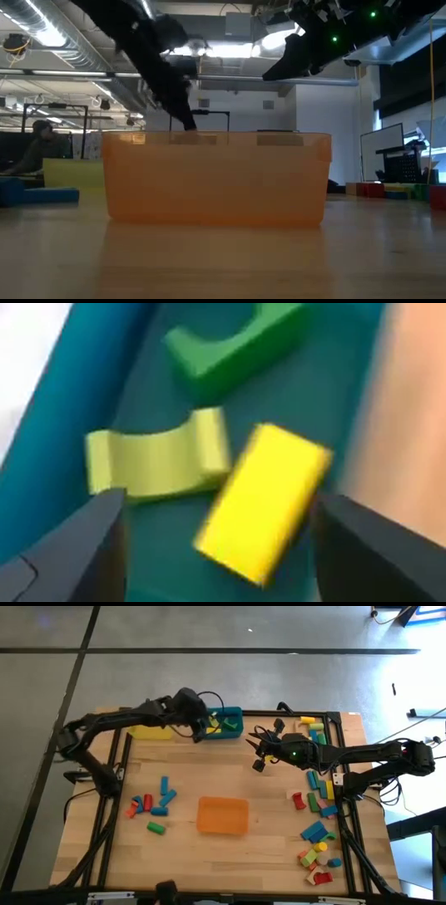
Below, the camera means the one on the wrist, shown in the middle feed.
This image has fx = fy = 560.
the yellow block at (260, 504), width 33 millimetres
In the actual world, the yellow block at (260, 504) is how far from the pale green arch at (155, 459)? 55 millimetres
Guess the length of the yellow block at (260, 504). 59 millimetres
